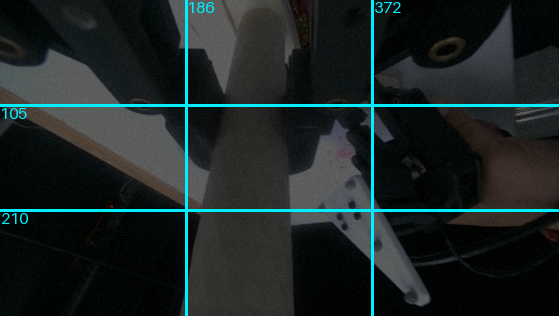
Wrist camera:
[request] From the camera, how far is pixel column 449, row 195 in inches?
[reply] 6.6 inches
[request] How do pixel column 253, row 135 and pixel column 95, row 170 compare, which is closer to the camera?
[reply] Pixel column 253, row 135
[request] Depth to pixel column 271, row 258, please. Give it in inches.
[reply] 2.5 inches
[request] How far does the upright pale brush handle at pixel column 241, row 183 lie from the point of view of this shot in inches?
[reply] 2.8 inches
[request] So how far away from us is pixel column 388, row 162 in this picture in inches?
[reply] 8.7 inches
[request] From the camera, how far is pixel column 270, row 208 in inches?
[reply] 2.8 inches
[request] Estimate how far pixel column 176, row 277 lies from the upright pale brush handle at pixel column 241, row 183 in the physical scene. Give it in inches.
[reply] 56.0 inches
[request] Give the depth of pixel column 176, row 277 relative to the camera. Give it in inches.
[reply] 51.3 inches
